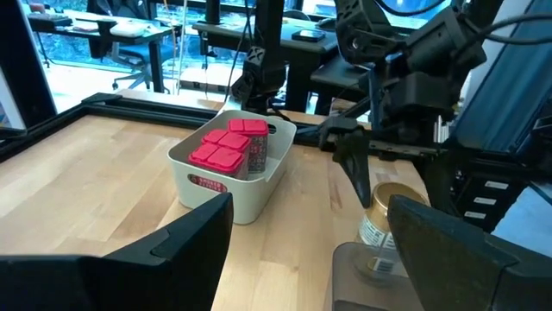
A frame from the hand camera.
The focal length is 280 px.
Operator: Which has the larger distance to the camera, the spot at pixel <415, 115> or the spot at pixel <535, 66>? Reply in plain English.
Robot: The spot at pixel <535, 66>, I'd say.
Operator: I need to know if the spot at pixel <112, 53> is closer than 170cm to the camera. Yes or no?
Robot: no
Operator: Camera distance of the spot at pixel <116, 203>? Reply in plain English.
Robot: 39.1cm from the camera.
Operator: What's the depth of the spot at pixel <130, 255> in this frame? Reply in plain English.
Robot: Somewhere near 6.0cm.
